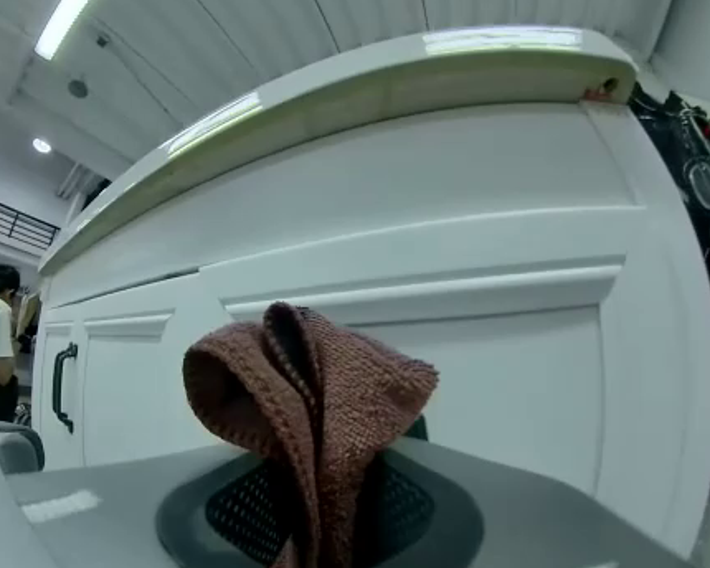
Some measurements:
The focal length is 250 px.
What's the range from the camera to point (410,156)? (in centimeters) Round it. ~15 cm
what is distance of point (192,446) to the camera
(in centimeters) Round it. ~14 cm
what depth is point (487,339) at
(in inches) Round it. ~4 in
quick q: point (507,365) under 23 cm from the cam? Yep
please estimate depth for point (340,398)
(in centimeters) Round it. ~8 cm
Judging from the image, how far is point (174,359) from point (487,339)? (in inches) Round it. ~8 in
